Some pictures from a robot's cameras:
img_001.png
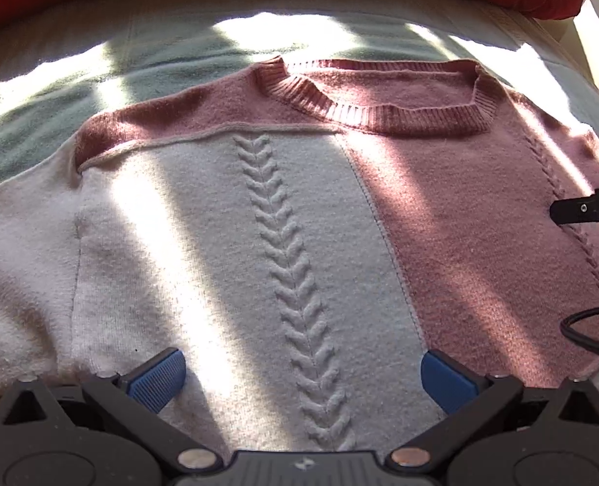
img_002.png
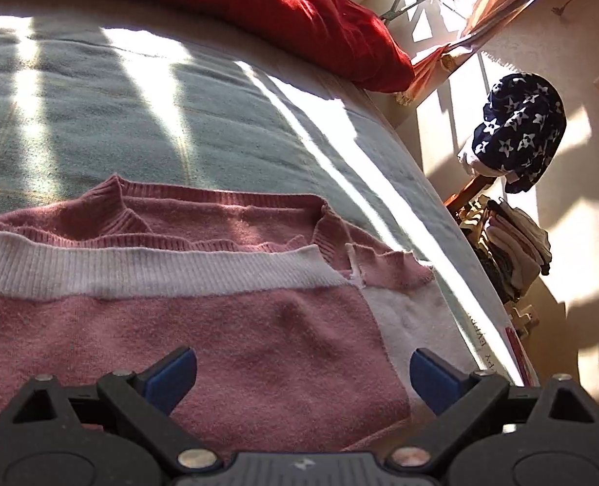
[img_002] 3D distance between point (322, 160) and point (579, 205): 141 centimeters
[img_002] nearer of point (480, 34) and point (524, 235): Point (524, 235)
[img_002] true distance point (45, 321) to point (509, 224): 123 centimeters
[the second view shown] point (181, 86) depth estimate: 36 centimeters
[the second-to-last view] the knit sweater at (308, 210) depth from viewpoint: 20 centimeters
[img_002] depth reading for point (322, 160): 46 centimeters
